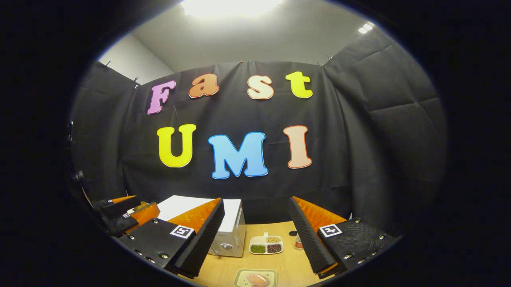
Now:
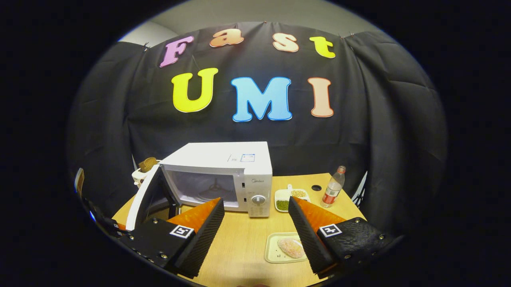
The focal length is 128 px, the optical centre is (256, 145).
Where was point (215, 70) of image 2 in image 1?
[193, 126]
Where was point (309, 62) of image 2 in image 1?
[284, 108]
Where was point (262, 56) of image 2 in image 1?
[237, 107]
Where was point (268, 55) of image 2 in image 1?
[242, 106]
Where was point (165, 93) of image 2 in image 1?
[152, 144]
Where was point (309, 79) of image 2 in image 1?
[284, 130]
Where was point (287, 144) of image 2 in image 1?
[265, 197]
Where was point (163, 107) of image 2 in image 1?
[151, 158]
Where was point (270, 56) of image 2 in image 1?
[245, 107]
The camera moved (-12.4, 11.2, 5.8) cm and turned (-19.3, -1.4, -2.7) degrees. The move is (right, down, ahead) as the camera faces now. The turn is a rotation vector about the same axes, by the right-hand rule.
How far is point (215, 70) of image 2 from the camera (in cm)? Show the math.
Same point in image 1: (193, 126)
Lens distortion: too large to triangulate
Depth by eye ≈ 61.6 cm
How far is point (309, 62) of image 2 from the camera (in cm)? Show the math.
Same point in image 1: (284, 108)
Lens distortion: too large to triangulate
Depth by eye ≈ 60.4 cm
